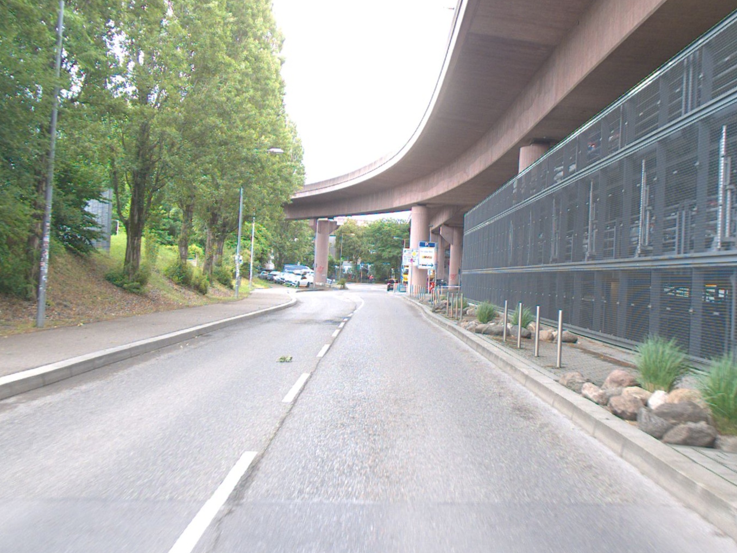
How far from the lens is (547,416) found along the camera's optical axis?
9788mm

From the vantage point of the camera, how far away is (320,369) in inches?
566

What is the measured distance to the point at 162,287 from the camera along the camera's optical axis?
4043 cm

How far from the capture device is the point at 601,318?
76.1 feet

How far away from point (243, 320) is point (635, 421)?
21.1 metres

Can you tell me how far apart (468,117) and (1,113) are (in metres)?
36.2

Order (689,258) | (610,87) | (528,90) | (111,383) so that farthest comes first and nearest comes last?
(528,90), (610,87), (689,258), (111,383)

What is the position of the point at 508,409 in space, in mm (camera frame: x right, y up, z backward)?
(1643, -1499, -10276)

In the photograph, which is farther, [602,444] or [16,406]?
[16,406]

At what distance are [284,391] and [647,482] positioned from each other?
601cm

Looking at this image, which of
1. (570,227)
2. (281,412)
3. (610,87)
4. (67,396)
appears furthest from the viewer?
(610,87)

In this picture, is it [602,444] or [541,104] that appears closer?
[602,444]

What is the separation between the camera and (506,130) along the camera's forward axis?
48.9 meters

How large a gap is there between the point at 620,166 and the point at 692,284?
6233 mm

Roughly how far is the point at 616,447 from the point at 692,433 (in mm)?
685

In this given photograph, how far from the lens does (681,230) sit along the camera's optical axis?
1700 centimetres

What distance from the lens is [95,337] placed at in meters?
18.3

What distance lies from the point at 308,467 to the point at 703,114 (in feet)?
39.3

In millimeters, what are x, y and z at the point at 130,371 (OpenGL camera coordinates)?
(-3696, -1405, -13824)

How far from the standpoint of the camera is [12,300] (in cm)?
2402

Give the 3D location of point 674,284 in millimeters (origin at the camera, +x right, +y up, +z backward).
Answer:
(6090, -160, -17216)

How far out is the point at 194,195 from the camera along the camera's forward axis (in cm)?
3713

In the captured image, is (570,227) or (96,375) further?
(570,227)
